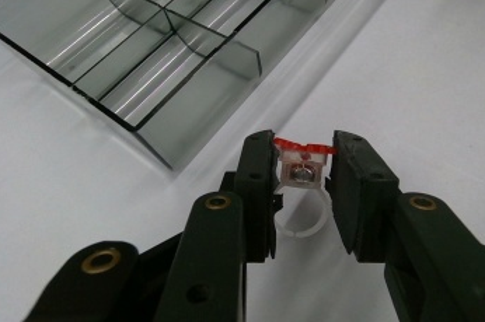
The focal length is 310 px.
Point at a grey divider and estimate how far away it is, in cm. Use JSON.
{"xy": [177, 132], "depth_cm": 11.7}
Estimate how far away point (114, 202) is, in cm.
13.5
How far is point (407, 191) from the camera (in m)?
0.128
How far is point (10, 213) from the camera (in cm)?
13.6
